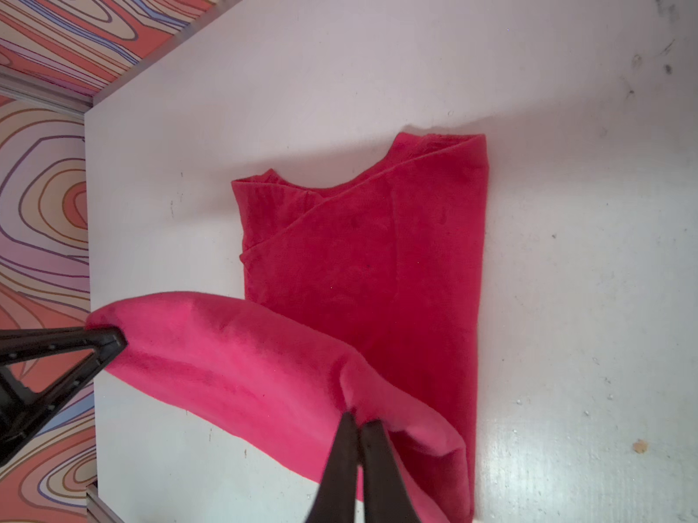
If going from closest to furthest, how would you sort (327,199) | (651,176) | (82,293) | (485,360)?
(651,176), (485,360), (327,199), (82,293)

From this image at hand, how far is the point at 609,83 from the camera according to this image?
0.163 metres

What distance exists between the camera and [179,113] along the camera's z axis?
0.401 meters

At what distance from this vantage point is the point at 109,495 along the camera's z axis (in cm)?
55.5

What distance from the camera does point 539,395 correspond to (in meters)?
0.185

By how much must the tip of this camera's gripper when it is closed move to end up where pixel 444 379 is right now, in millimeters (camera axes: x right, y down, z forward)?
(67, 30, 115)

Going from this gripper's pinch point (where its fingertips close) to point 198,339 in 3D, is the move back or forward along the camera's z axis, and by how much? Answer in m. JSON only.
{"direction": "forward", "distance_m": 0.082}

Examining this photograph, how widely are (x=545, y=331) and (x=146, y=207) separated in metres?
0.522

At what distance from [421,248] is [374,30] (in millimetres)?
175

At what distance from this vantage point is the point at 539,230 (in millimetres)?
183

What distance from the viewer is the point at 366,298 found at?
0.243 m

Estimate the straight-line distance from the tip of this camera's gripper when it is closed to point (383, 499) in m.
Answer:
0.035

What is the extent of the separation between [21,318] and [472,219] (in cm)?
77.5

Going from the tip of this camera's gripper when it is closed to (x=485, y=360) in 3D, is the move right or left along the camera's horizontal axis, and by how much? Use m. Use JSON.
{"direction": "right", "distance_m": 0.094}

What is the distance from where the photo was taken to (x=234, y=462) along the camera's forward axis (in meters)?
0.354

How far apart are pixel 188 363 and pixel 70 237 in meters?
0.608

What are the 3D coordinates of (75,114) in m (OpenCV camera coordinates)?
(-0.535, -0.270, 0.588)

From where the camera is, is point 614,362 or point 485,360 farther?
point 485,360

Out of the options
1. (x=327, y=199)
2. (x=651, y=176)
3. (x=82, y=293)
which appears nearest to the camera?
(x=651, y=176)

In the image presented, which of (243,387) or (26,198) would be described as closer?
(243,387)

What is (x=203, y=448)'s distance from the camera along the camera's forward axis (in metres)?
0.388

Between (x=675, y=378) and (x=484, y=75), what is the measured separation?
20.2cm

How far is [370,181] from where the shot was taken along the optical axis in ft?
0.785

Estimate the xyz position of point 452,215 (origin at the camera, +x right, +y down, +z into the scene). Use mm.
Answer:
(73, -31, 206)

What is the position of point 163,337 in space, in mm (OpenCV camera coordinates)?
(-120, 46, 196)

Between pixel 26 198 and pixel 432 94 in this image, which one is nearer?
pixel 432 94

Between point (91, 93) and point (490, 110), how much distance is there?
2.410ft
